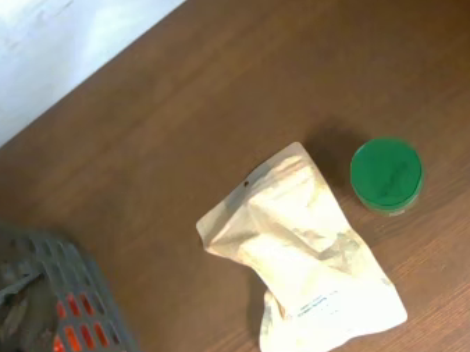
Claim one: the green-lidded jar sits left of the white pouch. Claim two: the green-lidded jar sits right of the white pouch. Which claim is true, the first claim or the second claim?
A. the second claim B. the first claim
A

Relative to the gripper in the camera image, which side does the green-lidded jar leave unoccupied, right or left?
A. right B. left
B

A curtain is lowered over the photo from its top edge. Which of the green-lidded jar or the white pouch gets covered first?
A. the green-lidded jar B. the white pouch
A

